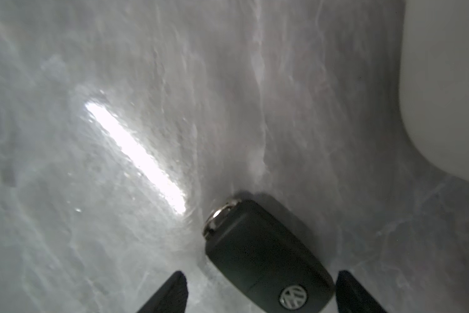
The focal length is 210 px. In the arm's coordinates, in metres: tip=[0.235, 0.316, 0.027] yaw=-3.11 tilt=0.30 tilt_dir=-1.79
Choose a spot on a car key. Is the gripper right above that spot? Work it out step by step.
Car key: pixel (266, 263)
Where the gripper would land: (254, 283)
Gap right in the image ≈ 0.005 m
Gap up in the image ≈ 0.010 m
Image right, in the arm's axes = (cos(yaw), sin(yaw)) = (cos(-3.11), sin(-3.11)) = (-1.000, -0.032)
Image up, in the arm's axes = (-sin(yaw), cos(yaw)) = (0.032, -1.000)
Move = gap right · image right + gap up · image up = 0.005 · (-1.000, -0.032) + 0.010 · (0.032, -1.000) = (-0.005, -0.010) m
New position = tip + move = (0.235, 0.316) + (-0.005, -0.010) = (0.230, 0.306) m
Distance to move = √((-0.005)² + (-0.010)²) = 0.011 m
Lined up (within 0.02 m)? 0.011 < 0.02, so yes
